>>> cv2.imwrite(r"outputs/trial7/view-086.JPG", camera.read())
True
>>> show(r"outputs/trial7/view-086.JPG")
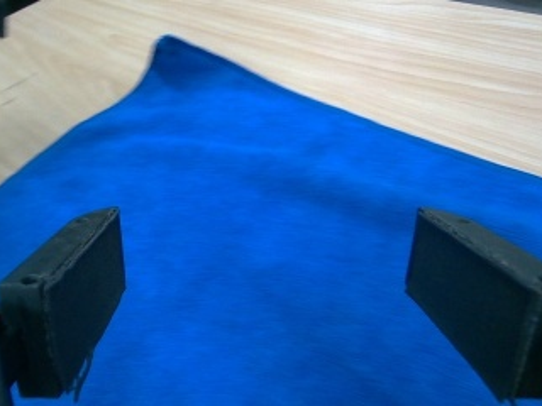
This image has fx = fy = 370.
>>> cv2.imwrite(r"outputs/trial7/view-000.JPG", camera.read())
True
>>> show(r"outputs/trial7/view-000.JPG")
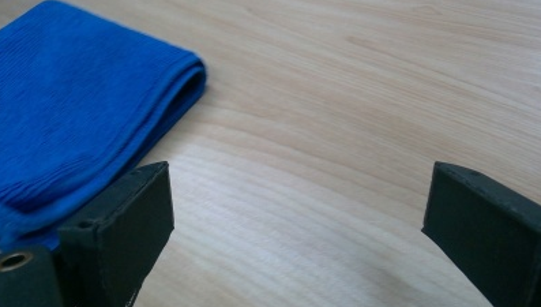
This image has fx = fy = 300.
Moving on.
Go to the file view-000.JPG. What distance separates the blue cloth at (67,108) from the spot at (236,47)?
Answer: About 11.7 centimeters.
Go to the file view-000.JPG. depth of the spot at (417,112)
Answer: Close to 17.0 centimeters.
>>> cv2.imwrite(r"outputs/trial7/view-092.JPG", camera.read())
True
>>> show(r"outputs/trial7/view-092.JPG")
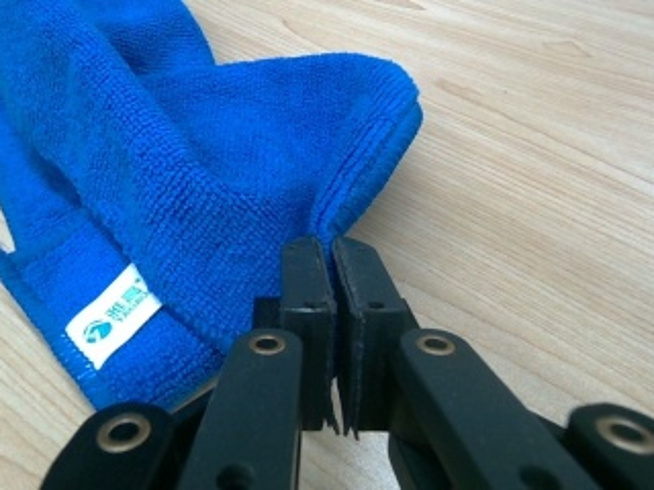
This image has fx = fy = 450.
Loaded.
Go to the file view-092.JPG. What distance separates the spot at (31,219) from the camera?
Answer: 15.5 centimeters or so.
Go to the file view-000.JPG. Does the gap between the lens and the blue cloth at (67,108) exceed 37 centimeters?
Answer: no
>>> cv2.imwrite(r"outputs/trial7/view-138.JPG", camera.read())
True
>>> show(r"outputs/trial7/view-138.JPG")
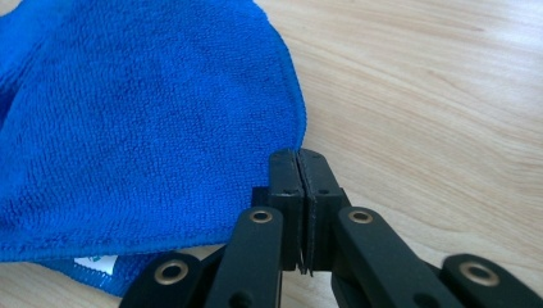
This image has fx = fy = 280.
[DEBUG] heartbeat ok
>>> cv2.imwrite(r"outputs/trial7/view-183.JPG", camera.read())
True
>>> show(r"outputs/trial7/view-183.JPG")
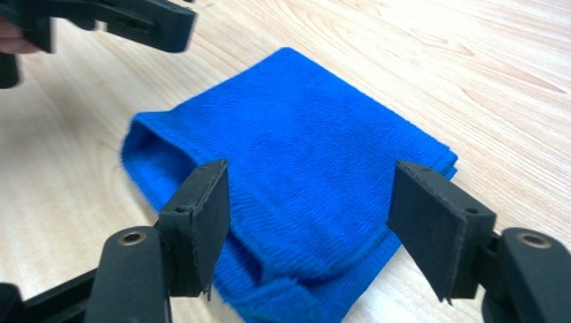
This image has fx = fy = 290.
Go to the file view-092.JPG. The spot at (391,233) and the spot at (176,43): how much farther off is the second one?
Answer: Depth difference is 3.9 centimeters.
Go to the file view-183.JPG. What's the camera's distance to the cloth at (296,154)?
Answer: The depth is 17.3 centimeters.
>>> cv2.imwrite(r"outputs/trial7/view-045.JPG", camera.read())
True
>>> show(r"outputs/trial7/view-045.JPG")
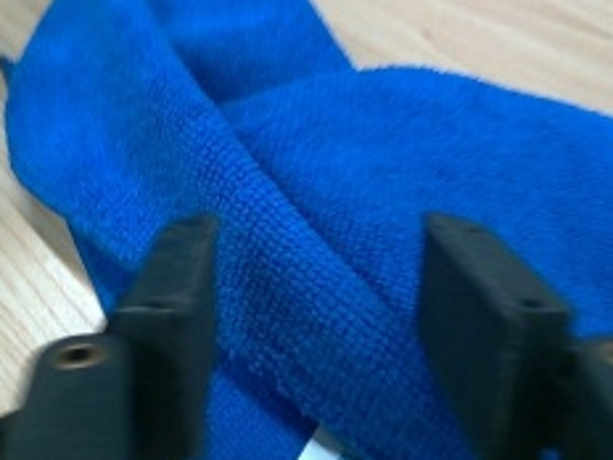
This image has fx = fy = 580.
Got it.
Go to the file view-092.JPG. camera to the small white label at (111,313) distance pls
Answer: Maybe 12.0 centimeters.
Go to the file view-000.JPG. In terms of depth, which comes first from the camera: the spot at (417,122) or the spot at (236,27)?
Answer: The spot at (417,122) is closest.
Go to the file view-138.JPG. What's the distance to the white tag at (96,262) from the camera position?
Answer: About 9.4 centimeters from the camera.
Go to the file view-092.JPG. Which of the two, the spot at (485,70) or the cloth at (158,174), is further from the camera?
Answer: The spot at (485,70), I'd say.
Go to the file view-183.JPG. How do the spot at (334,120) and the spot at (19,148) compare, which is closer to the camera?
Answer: The spot at (334,120) is closer to the camera.
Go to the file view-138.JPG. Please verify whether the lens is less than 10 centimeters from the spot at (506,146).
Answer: no
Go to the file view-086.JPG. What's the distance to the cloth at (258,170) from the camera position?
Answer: Its depth is about 21.5 centimeters.
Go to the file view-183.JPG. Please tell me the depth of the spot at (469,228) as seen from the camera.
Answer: It's about 6.7 centimeters away.
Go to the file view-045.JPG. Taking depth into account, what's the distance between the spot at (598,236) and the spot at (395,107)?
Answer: They're about 5.7 centimeters apart.
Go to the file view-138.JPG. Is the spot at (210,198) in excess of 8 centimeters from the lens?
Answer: yes
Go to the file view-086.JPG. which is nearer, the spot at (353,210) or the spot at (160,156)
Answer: The spot at (353,210) is nearer.
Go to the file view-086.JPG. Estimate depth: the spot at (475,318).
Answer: Somewhere near 8.1 centimeters.
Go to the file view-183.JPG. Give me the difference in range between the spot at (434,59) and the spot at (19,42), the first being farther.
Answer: I'd say 6.9 centimeters.
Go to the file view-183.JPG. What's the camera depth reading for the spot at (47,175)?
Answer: Roughly 19.5 centimeters.
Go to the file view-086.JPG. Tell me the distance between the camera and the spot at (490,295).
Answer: Roughly 7.6 centimeters.
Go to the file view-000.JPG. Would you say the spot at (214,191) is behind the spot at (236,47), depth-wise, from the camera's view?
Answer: no
